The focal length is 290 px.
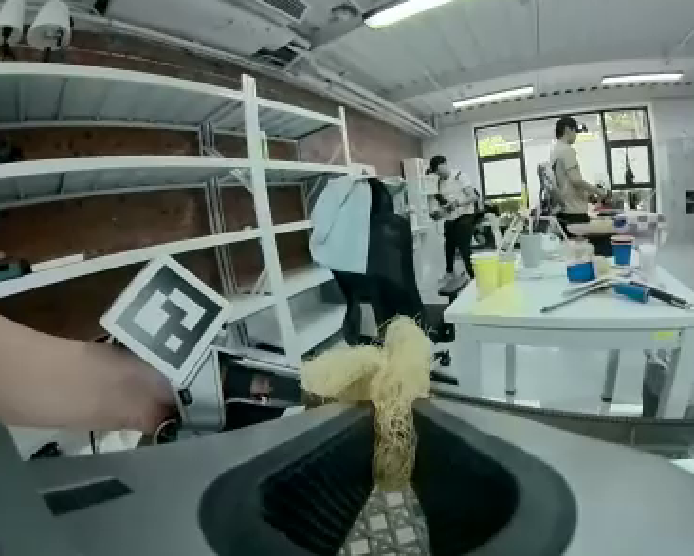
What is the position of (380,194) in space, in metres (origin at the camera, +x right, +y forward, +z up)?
(0.124, 1.072, 0.324)

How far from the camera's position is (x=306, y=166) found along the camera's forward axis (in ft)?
6.557

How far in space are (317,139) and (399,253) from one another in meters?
2.441

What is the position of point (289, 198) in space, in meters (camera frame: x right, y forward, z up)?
(-0.567, 2.697, 0.757)

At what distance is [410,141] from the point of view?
192.93 inches

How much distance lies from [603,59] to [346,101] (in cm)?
332.3

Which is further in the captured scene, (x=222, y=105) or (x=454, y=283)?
(x=222, y=105)

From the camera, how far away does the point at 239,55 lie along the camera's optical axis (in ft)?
6.681

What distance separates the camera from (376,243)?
3.485ft

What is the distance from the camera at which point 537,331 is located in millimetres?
521

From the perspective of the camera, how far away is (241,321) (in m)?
2.266

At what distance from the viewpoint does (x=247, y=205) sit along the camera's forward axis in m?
2.316

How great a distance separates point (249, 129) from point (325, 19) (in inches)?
63.43

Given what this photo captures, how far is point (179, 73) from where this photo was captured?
1.767 meters

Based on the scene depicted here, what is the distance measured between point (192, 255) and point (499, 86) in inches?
180.26

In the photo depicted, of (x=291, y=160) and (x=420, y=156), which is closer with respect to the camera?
(x=291, y=160)

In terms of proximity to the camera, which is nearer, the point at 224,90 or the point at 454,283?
the point at 454,283

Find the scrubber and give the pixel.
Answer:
[376, 372]
